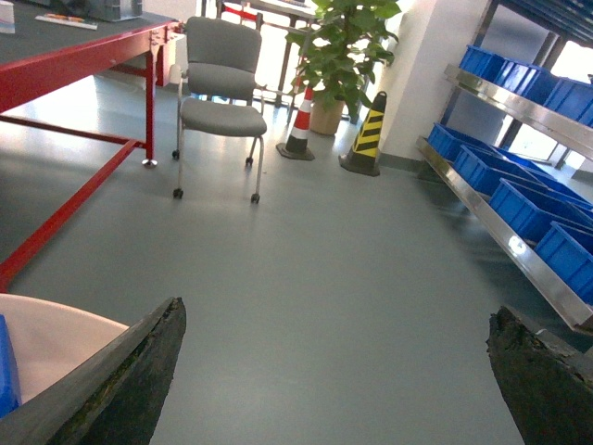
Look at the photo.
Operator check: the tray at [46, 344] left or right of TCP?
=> Left.
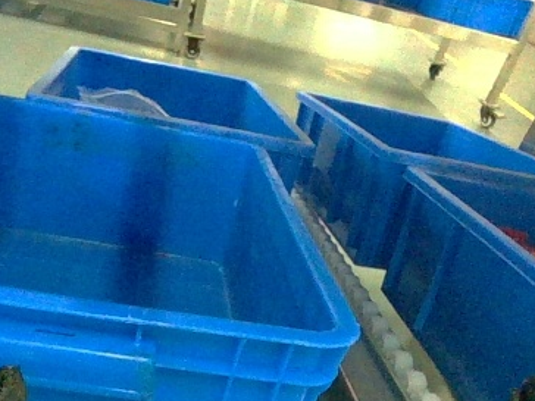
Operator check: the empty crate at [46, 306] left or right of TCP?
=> Left.
